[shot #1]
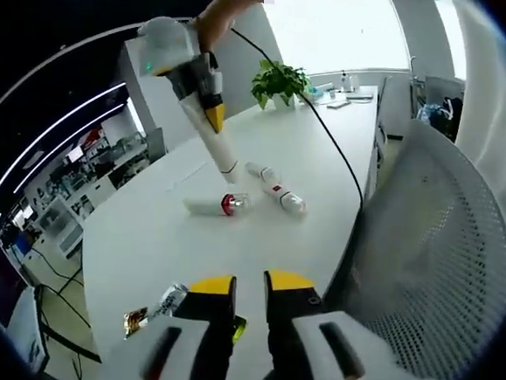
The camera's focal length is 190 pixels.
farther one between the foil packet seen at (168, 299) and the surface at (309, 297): The foil packet seen at (168, 299)
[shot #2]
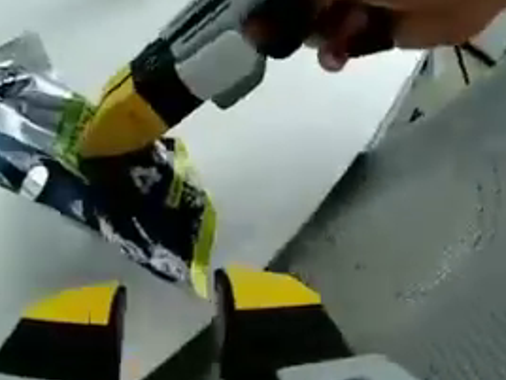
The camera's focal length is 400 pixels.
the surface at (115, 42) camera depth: 32 cm
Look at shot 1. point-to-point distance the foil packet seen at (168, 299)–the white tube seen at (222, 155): 27 cm
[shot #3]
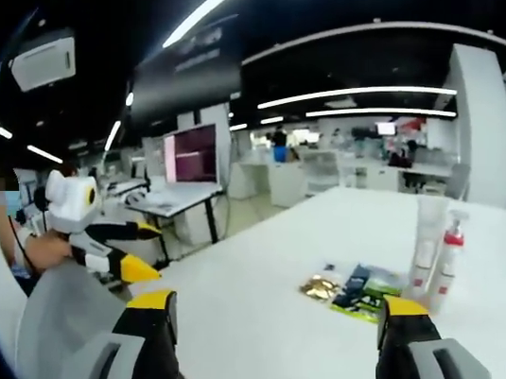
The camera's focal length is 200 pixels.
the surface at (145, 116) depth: 75 cm
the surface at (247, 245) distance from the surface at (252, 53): 346 cm
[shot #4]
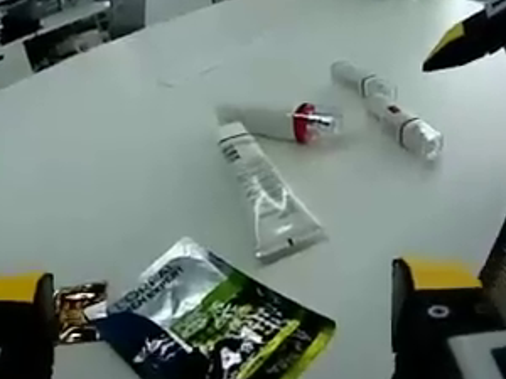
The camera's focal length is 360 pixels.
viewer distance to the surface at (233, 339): 24 cm
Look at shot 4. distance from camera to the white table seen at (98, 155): 47 cm
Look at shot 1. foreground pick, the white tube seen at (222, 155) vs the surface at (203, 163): The white tube seen at (222, 155)
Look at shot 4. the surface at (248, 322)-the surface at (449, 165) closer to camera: The surface at (248, 322)
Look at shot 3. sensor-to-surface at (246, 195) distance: 387 cm
